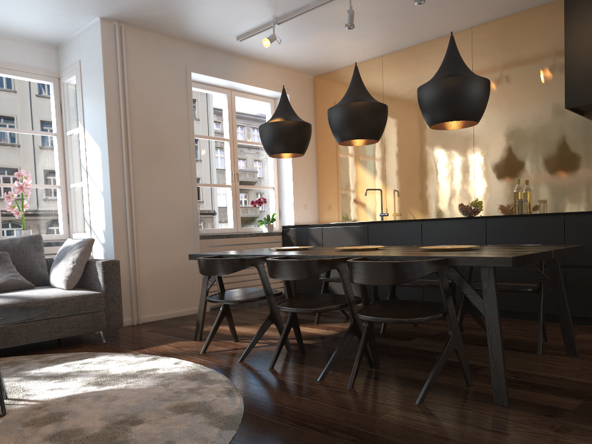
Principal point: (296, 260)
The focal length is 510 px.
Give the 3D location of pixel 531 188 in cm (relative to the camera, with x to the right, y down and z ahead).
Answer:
(222, -68, 483)

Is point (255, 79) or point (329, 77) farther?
point (329, 77)

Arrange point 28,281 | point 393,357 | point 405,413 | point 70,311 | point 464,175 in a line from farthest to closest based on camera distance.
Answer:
point 464,175 > point 28,281 > point 70,311 > point 393,357 > point 405,413

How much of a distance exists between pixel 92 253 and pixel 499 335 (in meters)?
3.97

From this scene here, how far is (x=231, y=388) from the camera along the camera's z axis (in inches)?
106

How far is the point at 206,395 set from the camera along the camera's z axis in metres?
2.61

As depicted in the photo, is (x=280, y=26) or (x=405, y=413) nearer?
(x=405, y=413)

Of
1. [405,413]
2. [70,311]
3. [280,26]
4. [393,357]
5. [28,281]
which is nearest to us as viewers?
[405,413]

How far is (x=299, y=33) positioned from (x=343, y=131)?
7.40 feet

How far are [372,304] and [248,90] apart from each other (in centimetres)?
400

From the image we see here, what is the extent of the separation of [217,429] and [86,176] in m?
3.62

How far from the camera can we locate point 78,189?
28.0m

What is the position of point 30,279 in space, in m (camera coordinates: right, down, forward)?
(-2.26, 0.16, 4.35)

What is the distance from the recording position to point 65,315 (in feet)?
12.5

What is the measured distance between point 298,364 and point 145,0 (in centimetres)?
328

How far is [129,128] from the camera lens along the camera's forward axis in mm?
4736

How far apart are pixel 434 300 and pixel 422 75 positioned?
2.48 metres

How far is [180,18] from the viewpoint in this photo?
4.64m

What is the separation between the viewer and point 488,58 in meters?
5.03

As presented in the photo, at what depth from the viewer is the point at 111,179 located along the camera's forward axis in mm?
4655

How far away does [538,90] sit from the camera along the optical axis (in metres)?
4.73

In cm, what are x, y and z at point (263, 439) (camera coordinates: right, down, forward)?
(-13, 72, 205)

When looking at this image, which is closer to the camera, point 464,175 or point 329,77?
point 464,175
